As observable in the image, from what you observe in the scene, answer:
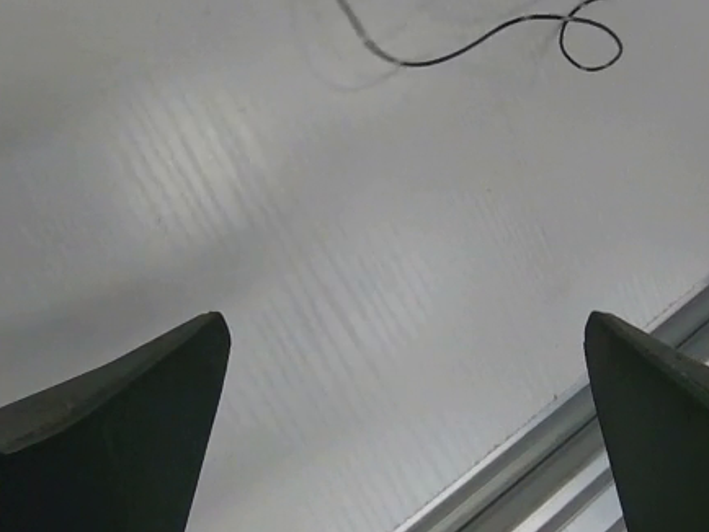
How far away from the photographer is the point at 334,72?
235 millimetres

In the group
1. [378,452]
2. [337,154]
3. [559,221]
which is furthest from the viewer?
[559,221]

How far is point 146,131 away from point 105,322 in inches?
2.55

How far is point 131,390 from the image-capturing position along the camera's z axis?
10.2 cm

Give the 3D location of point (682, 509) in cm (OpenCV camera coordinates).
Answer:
(4.9, 3.7, 9.3)

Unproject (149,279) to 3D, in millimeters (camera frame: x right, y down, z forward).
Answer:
(-71, 5, 220)

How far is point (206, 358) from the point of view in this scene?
13.7cm

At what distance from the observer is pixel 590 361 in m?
0.14

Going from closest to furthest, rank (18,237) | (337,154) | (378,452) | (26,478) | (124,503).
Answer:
(26,478)
(124,503)
(18,237)
(337,154)
(378,452)

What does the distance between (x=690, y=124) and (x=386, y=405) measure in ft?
0.67

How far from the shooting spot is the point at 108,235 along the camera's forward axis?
0.21 m

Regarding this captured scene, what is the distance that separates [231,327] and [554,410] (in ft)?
0.52

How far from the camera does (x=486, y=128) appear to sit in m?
0.26

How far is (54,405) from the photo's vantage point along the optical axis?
0.09 metres

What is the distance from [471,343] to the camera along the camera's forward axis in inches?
10.70

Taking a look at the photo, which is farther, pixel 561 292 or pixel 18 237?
pixel 561 292

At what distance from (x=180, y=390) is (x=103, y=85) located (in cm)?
12.8

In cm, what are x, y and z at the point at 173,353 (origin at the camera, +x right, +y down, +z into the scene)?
(-3.4, 1.6, 11.9)

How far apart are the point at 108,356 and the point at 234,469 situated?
0.06 metres

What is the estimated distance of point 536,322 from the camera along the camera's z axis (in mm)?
284

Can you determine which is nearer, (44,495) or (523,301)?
(44,495)

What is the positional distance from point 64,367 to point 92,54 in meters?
0.10
